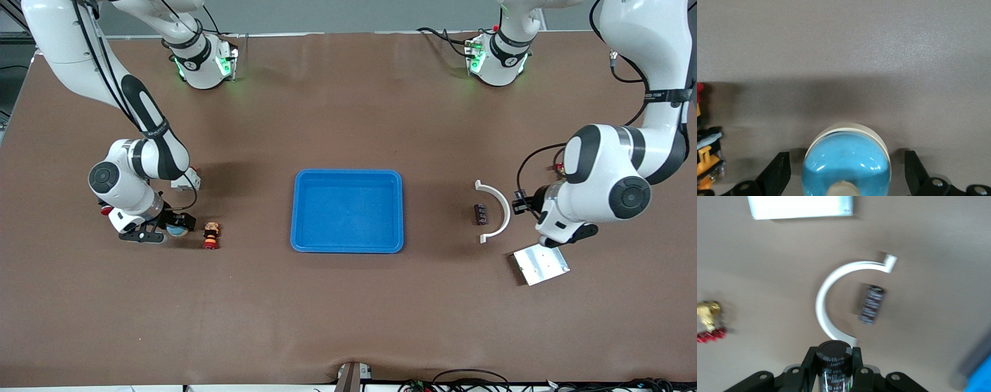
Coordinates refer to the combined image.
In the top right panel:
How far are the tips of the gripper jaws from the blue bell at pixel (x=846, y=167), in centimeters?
Approximately 4.7 centimetres.

